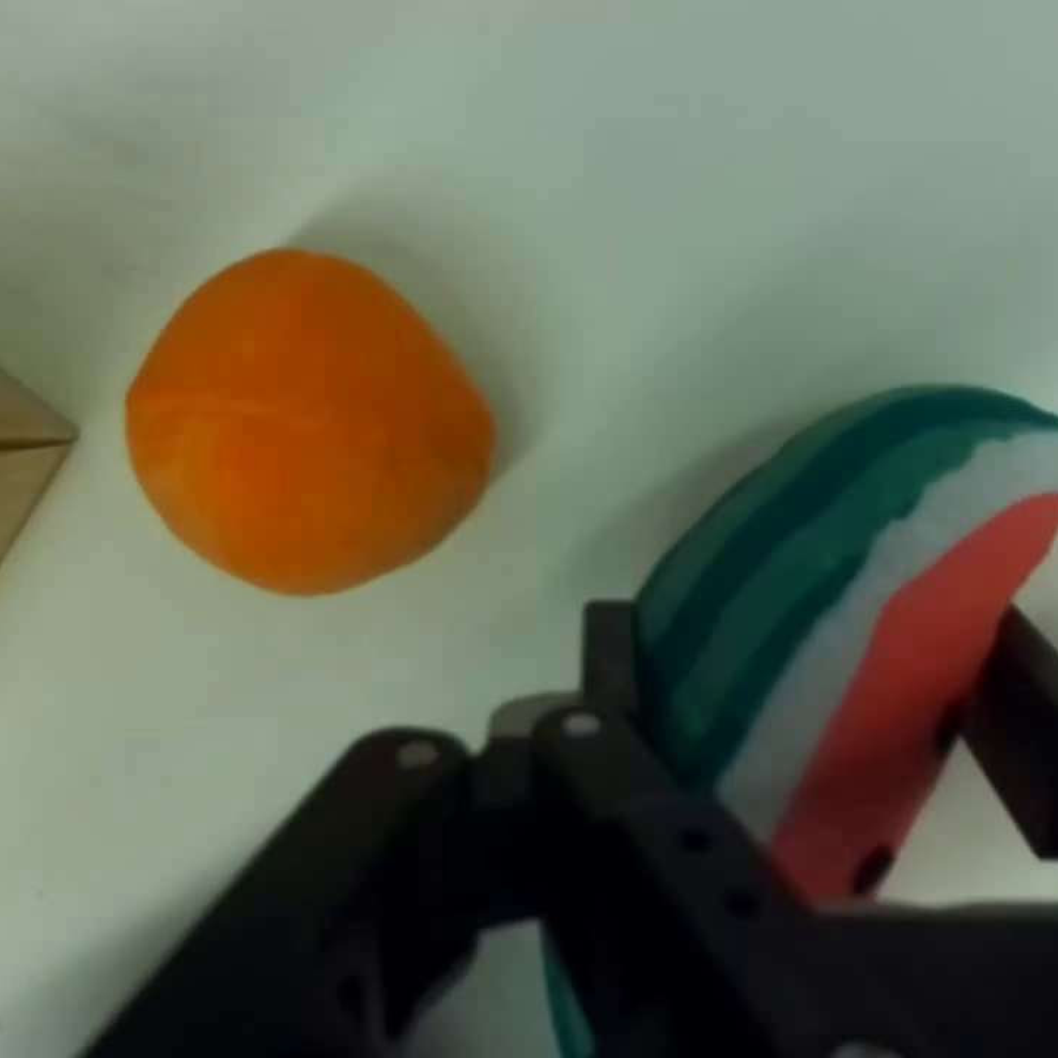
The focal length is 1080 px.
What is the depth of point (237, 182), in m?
0.194
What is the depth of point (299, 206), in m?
0.192
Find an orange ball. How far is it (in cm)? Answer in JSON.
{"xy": [306, 406], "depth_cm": 15.2}
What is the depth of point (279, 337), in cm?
15.5
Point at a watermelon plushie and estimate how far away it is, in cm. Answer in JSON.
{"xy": [822, 604], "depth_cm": 13.5}
